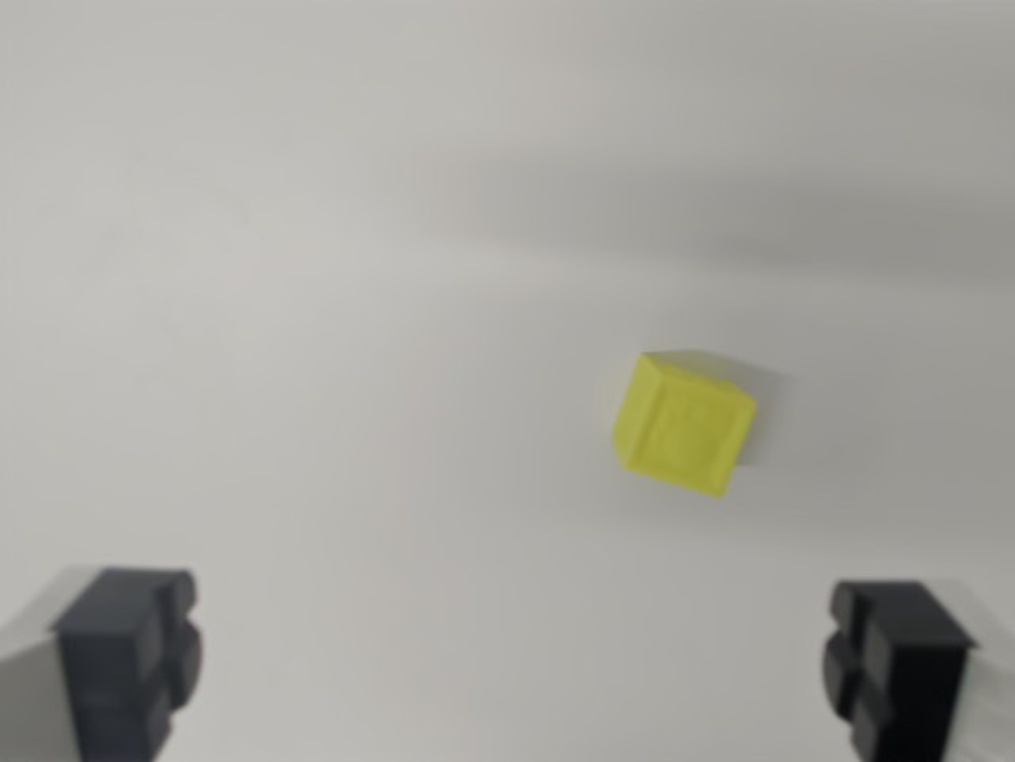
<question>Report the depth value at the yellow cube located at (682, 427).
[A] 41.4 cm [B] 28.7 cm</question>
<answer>A</answer>
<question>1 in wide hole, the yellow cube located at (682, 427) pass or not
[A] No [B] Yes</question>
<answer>A</answer>
